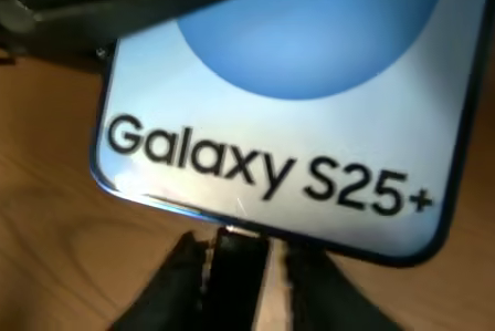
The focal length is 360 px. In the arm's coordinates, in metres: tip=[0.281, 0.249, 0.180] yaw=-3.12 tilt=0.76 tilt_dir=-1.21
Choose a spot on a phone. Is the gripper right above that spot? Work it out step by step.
Phone: at (287, 104)
Where the gripper would land: (233, 262)
Error right in the picture ≈ 0.021 m
Error up in the picture ≈ 0.032 m
Picture right, in the arm's axes = (cos(yaw), sin(yaw)) = (cos(-3.12), sin(-3.12)) = (-1.000, -0.022)
Picture up, in the arm's axes = (-sin(yaw), cos(yaw)) = (0.022, -1.000)
Move = error right * picture right + error up * picture up = 0.021 * (-1.000, -0.022) + 0.032 * (0.022, -1.000) = (-0.020, -0.032) m
New position = tip + move = (0.281, 0.249) + (-0.020, -0.032) = (0.261, 0.217) m
Distance to move = sqrt((-0.020)^2 + (-0.032)^2) = 0.038 m
Lined up (within 0.02 m)? 0.038 >= 0.02, so no
